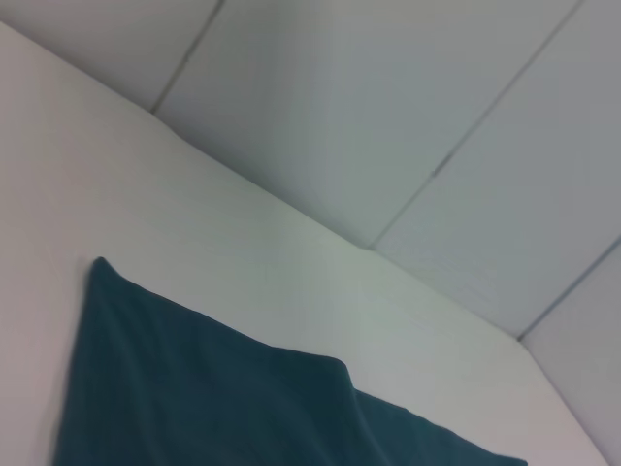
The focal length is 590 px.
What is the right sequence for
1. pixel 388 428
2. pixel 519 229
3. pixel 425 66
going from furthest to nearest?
1. pixel 519 229
2. pixel 425 66
3. pixel 388 428

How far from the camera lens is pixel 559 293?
1078 millimetres

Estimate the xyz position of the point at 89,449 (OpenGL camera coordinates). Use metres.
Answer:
(-0.113, -0.113, -0.315)

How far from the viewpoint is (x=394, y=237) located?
3.090 ft

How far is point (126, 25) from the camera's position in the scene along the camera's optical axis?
0.733m

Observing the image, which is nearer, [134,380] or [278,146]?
[134,380]

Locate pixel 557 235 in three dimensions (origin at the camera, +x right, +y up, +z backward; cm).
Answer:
(42.8, 0.3, -100.6)

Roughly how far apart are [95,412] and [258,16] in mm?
559

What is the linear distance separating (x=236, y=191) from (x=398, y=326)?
274mm

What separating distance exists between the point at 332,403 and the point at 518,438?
0.383m

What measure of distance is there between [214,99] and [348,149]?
0.663 ft

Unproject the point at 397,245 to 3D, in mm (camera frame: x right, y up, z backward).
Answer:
(150, -13, -951)

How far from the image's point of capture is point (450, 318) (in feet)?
3.100

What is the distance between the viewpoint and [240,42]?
75.8 cm

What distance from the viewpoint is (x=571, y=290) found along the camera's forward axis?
3.533ft

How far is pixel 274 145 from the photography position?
830 mm

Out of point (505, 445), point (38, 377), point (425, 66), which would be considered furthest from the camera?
point (425, 66)

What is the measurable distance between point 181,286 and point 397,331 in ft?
1.117

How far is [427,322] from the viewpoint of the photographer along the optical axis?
0.857 metres

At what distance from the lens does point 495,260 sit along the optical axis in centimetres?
100.8

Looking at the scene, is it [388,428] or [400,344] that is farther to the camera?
[400,344]

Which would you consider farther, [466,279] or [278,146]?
[466,279]

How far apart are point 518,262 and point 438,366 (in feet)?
1.164
